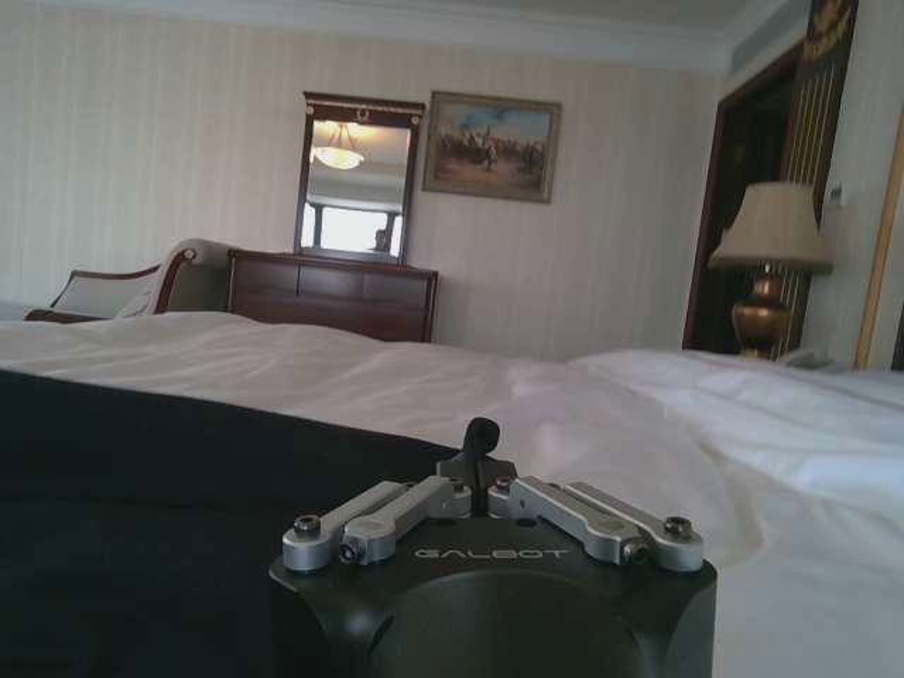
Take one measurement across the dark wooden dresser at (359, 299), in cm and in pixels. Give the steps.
Real size ≈ 114.2 cm
Edge pixels: (228, 286), (434, 307)
Apparent size = √((434 - 228)² + (307 - 286)²) = 207 px
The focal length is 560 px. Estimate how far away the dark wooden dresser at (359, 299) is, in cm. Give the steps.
Distance from the camera = focal length · real size / apparent size = 560 · 114.2 / 207 = 308.9 cm
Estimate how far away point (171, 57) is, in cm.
343.2
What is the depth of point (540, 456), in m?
0.536
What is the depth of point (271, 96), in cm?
344.1
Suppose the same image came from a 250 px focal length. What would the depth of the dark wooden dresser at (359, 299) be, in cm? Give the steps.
Distance from the camera = focal length · real size / apparent size = 250 · 114.2 / 207 = 137.9 cm
